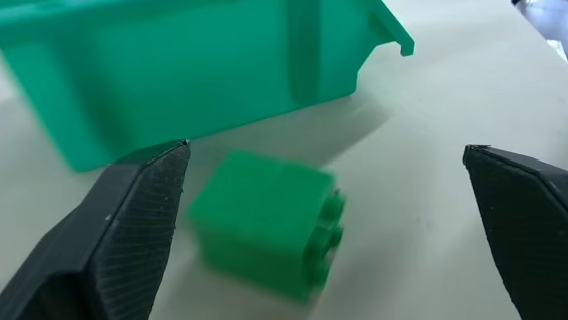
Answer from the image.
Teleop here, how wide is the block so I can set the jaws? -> 57 mm
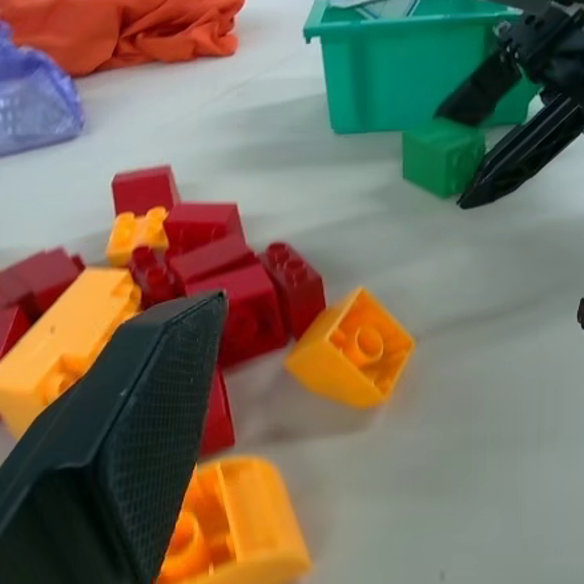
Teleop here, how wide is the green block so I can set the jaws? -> 52 mm
